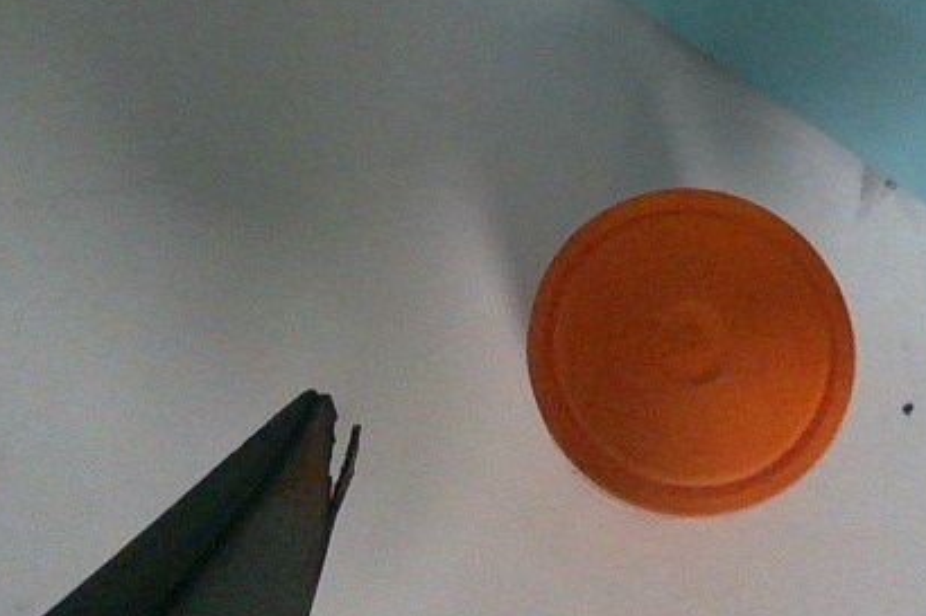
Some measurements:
> is the small orange cylinder thinner than 2 cm across
Yes or no?
no
